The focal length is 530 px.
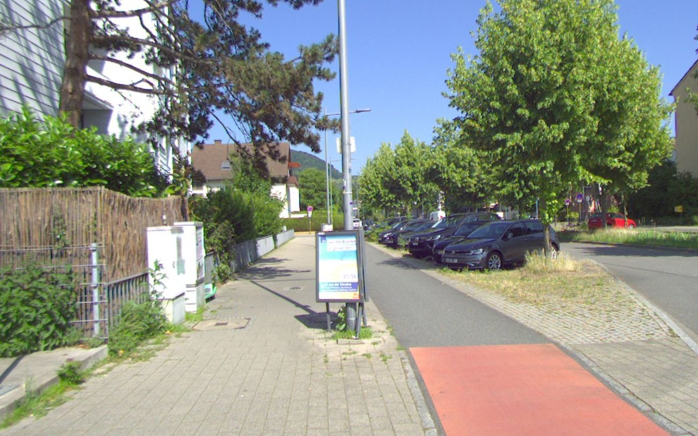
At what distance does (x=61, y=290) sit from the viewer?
19.6 ft

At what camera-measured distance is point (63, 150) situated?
7195mm

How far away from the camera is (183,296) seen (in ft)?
26.7

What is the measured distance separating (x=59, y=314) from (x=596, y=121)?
10.8 meters

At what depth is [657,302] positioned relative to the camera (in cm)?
897

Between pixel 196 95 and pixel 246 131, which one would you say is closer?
pixel 196 95

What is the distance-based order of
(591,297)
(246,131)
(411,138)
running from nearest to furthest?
(591,297) → (246,131) → (411,138)

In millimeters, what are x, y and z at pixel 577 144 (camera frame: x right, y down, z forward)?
(5442, -1681, 12384)

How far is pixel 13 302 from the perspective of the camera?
582 centimetres

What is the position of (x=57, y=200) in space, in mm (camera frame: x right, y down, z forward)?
(-3282, -198, 6234)

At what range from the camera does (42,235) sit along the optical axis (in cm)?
622

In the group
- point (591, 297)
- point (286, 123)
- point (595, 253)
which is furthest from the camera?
point (595, 253)

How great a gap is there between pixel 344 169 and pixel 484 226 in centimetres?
1072

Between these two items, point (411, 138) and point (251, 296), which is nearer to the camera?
point (251, 296)

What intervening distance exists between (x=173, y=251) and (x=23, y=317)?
83.5 inches

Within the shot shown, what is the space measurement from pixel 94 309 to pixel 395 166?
97.1 ft

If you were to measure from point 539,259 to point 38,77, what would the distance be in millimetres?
15234

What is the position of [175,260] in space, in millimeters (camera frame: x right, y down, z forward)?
(-2451, 582, 7754)

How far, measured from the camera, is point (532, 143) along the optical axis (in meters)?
12.5

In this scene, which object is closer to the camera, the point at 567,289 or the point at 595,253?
the point at 567,289

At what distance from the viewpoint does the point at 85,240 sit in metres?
6.25

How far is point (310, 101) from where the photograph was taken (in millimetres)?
12390

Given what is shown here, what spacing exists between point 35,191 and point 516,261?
41.1 feet
